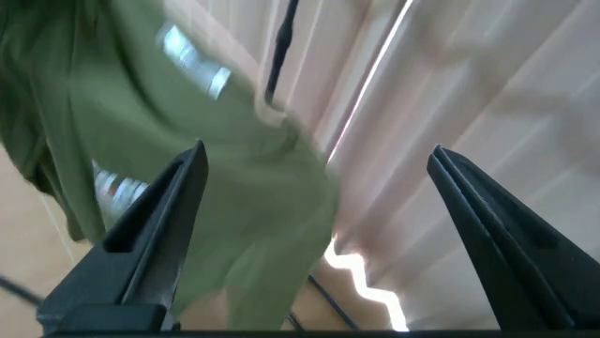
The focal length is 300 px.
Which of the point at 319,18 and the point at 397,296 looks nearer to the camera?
the point at 319,18

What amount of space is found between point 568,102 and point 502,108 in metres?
0.102

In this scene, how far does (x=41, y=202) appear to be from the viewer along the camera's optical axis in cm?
106.9

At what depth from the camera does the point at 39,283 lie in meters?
0.918

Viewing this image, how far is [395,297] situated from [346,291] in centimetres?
18.8

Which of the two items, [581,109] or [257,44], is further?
[257,44]

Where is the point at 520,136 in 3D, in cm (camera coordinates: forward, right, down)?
(63.1, 46.5, -7.2)

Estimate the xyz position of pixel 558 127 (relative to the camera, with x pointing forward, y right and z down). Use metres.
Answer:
(0.581, 0.502, -0.084)

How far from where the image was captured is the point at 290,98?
101.5 cm

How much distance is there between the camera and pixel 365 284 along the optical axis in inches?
44.35

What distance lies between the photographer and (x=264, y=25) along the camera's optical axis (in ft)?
3.032

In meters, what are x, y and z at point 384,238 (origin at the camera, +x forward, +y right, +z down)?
(1.061, 0.301, 0.234)

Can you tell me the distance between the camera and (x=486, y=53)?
593mm

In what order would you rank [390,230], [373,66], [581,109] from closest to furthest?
[581,109] < [373,66] < [390,230]

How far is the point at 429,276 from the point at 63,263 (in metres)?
1.194

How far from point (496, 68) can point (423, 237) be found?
0.535 meters

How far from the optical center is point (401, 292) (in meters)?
1.150

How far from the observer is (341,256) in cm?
117.8

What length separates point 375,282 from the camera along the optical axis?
1142 millimetres

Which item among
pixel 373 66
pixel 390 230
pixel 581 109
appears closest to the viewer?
pixel 581 109

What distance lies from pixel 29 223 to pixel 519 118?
144.3 cm

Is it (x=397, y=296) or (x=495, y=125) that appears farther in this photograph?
(x=397, y=296)

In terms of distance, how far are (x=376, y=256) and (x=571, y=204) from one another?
633 millimetres
